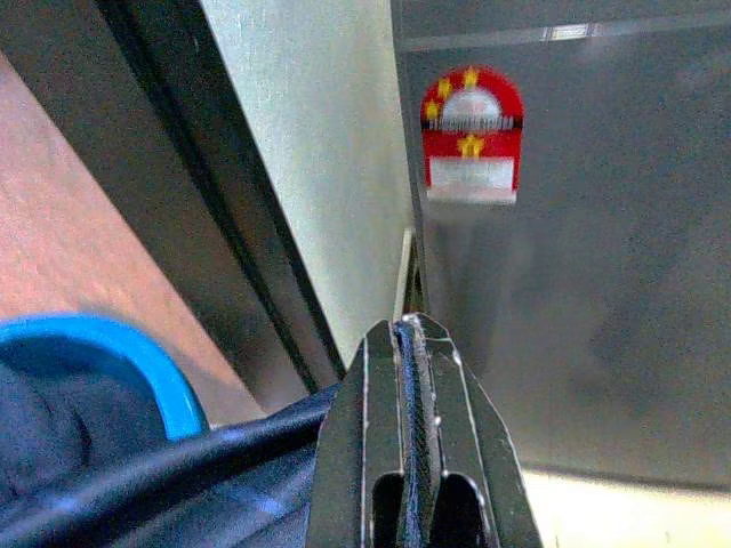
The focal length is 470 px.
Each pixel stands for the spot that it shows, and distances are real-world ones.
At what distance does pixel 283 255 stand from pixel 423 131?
7.29 inches

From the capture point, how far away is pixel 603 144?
1.130 ft

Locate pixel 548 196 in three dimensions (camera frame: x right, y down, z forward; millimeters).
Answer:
(149, -62, 386)

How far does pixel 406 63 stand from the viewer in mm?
356

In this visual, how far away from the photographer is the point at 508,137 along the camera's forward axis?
36.2 cm

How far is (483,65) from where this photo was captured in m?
0.333

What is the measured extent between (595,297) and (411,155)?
223mm

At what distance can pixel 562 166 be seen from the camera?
1.194 feet

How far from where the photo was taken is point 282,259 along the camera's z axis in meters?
0.475

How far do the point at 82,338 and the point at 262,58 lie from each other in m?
0.263

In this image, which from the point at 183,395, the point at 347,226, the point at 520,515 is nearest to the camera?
the point at 520,515

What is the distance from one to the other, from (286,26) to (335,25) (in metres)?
0.166

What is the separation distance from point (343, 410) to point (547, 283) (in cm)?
41.3

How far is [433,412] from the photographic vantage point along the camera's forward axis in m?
0.076

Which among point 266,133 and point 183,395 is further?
point 266,133

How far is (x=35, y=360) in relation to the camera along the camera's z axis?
1.091ft

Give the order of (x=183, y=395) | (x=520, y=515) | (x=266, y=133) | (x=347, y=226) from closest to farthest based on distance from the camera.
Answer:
(x=520, y=515) → (x=183, y=395) → (x=266, y=133) → (x=347, y=226)

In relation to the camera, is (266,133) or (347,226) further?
(347,226)

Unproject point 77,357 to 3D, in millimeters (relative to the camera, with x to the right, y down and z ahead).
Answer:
(-211, 62, 334)

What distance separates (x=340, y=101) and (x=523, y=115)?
1.032 feet

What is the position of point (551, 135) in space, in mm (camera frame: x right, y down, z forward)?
(137, -103, 351)

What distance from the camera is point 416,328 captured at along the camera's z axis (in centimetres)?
9.9
